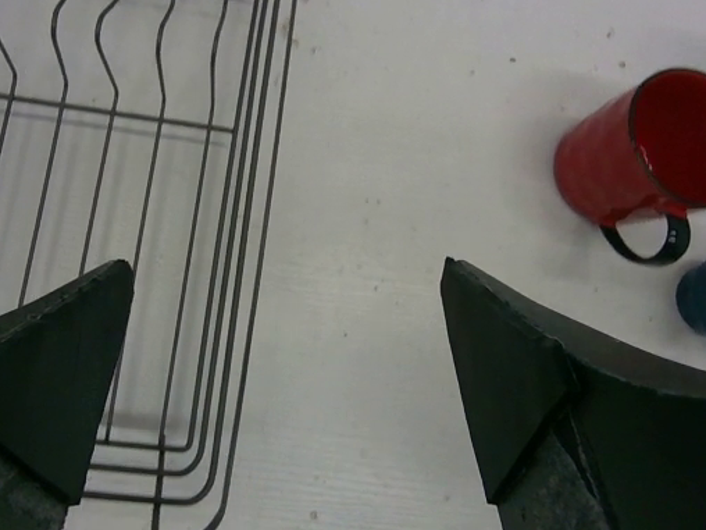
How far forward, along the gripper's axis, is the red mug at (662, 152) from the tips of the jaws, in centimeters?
20.5 centimeters

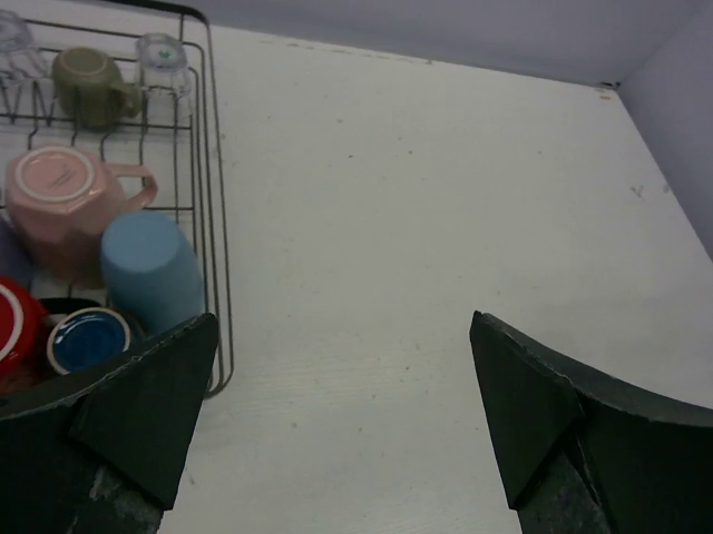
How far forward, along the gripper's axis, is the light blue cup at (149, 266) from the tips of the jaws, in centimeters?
12.3 centimeters

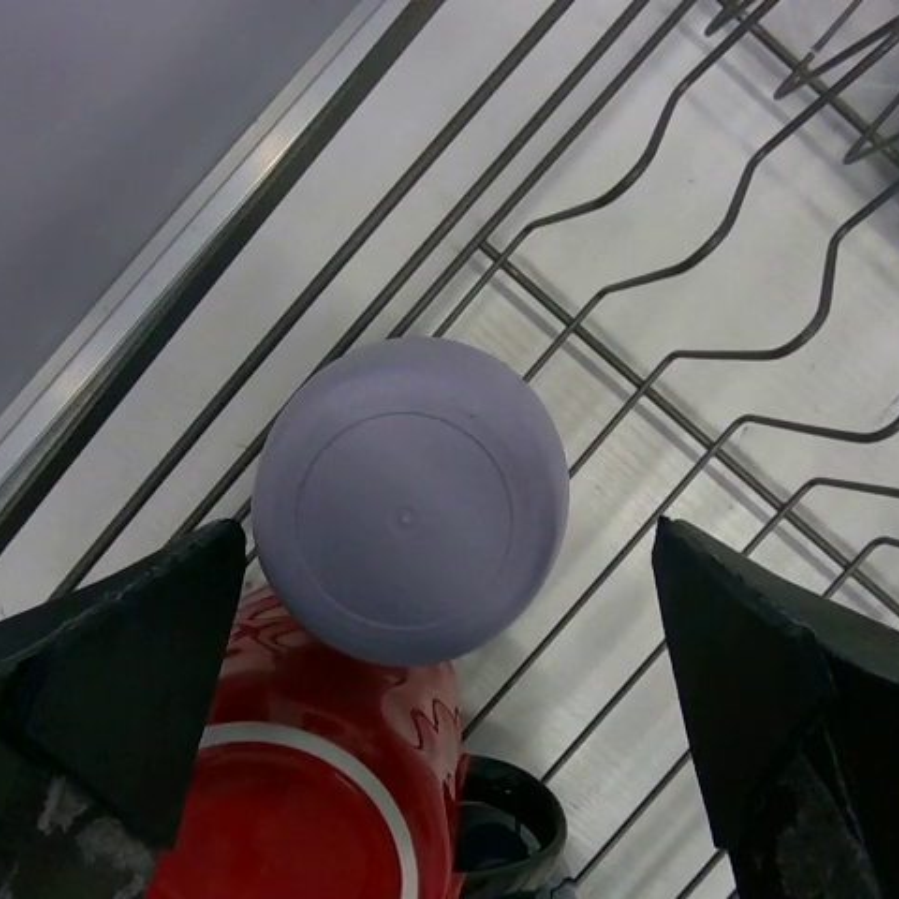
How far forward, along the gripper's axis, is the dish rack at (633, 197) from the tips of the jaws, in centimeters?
15.4 centimeters

